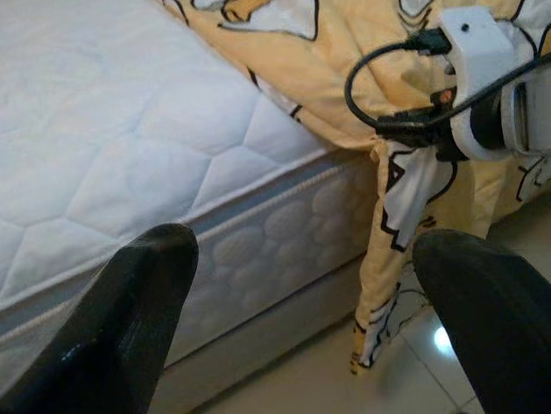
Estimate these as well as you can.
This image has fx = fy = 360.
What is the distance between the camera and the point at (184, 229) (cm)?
9.7
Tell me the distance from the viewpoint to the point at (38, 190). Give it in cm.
34.8
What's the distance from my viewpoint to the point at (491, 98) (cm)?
23.9
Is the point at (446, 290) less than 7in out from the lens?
Yes.
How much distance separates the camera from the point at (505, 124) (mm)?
233
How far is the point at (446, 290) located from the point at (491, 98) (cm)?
21.1
